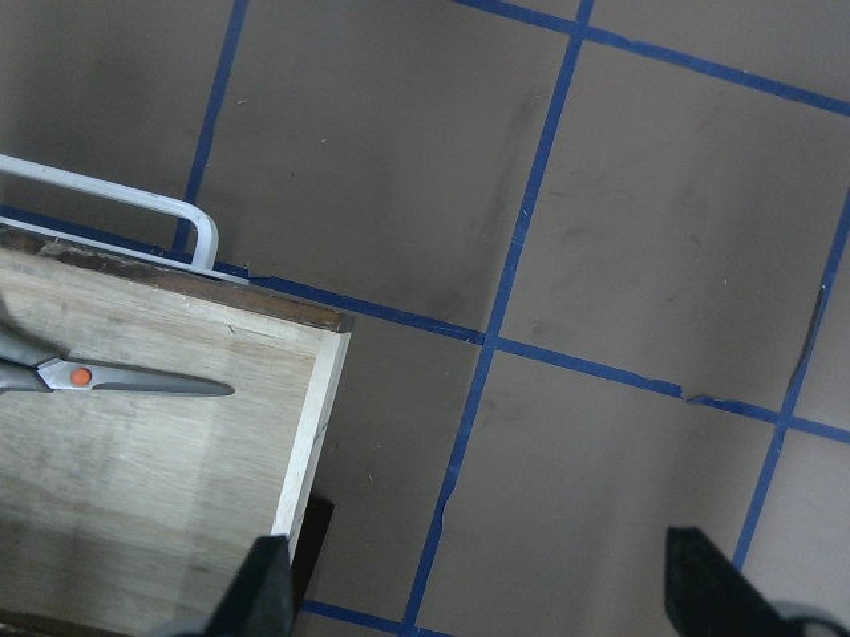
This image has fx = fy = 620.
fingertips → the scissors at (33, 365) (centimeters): 28.7
